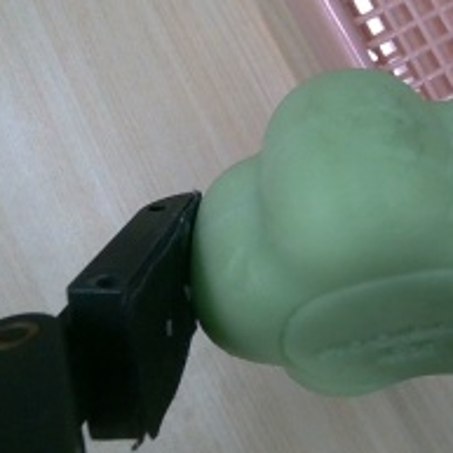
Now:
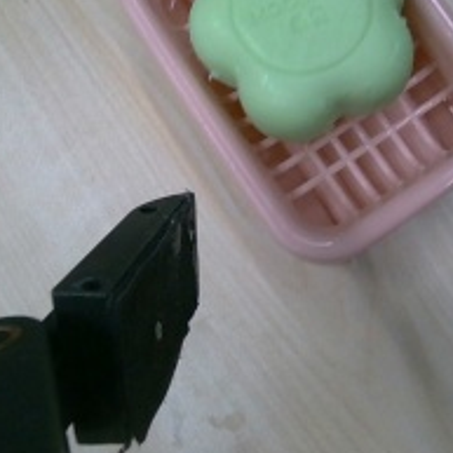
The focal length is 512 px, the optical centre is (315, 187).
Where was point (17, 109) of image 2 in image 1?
[134, 12]
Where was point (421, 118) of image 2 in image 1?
out of view
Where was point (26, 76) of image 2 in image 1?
out of view
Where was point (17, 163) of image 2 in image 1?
[129, 64]
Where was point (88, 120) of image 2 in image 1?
[202, 32]
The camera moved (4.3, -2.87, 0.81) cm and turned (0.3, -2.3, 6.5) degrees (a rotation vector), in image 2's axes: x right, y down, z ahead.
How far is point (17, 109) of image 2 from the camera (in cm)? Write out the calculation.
Same point in image 1: (134, 12)
Lens distortion: small
With the camera's turn undone = (134, 12) rotated by (-0.3, 2.3, -6.5) degrees = (139, 38)
Parallax in x = 139 - 17 = 122 px
Pixels from centre = 139 - 315 = -176 px
Depth = (focal length · move right - pixels from centre · move ahead) / parallax = (512 · 4.3 - (-176) · 0.81) / 122 = (2201.6 - (-142.56)) / 122 = 2344.16 / 122 = 19.2 cm
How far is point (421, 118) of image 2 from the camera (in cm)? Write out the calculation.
Same point in image 1: out of view, so can't triangulate
Depth by eye ≈ 17.1 cm
